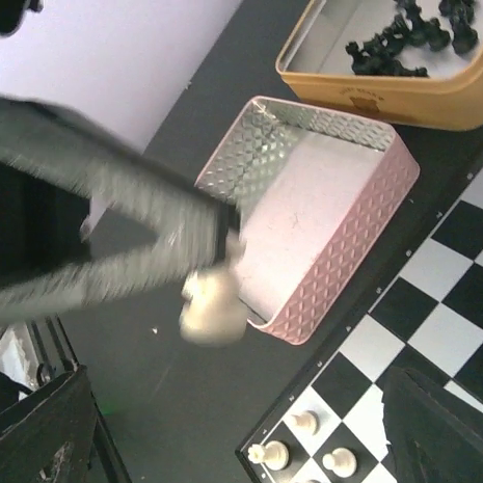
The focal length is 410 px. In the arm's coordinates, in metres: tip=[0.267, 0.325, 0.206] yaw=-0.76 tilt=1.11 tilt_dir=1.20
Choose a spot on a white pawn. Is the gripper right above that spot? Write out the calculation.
White pawn: pixel (342, 462)
Going straight down, the gripper lands at: (440, 444)
Error right in the image ≈ -0.055 m
Error up in the image ≈ -0.008 m
Image right, in the arm's axes = (cos(yaw), sin(yaw)) = (cos(-0.76), sin(-0.76)) = (0.725, -0.689)
Image up, in the arm's axes = (-sin(yaw), cos(yaw)) = (0.689, 0.725)
Move = error right × image right + error up × image up = -0.055 × (0.725, -0.689) + (-0.008) × (0.689, 0.725) = (-0.045, 0.032) m
New position = tip + move = (0.267, 0.325) + (-0.045, 0.032) = (0.222, 0.357) m
Length of the move = √((-0.045)² + 0.032²) = 0.055 m
Lined up (within 0.02 m)? 0.055 ≥ 0.02, so no
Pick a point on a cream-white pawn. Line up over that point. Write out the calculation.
Cream-white pawn: pixel (305, 423)
Going straight down, the gripper lands at: (440, 444)
Error right in the image ≈ -0.077 m
Error up in the image ≈ 0.016 m
Image right, in the arm's axes = (cos(yaw), sin(yaw)) = (cos(-0.76), sin(-0.76)) = (0.725, -0.689)
Image up, in the arm's axes = (-sin(yaw), cos(yaw)) = (0.689, 0.725)
Move = error right × image right + error up × image up = -0.077 × (0.725, -0.689) + 0.016 × (0.689, 0.725) = (-0.045, 0.065) m
New position = tip + move = (0.267, 0.325) + (-0.045, 0.065) = (0.222, 0.390) m
Length of the move = √((-0.045)² + 0.065²) = 0.079 m
Lined up before moving (within 0.02 m)? 0.079 ≥ 0.02, so no
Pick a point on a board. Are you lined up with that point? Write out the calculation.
Board: pixel (466, 312)
Going straight down, the gripper lands at: (440, 444)
Error right in the image ≈ 0.031 m
Error up in the image ≈ 0.069 m
Image right, in the arm's axes = (cos(yaw), sin(yaw)) = (cos(-0.76), sin(-0.76)) = (0.725, -0.689)
Image up, in the arm's axes = (-sin(yaw), cos(yaw)) = (0.689, 0.725)
Move = error right × image right + error up × image up = 0.031 × (0.725, -0.689) + 0.069 × (0.689, 0.725) = (0.070, 0.029) m
New position = tip + move = (0.267, 0.325) + (0.070, 0.029) = (0.337, 0.354) m
Length of the move = √(0.070² + 0.029²) = 0.076 m
Lined up (within 0.02 m)? 0.076 ≥ 0.02, so no
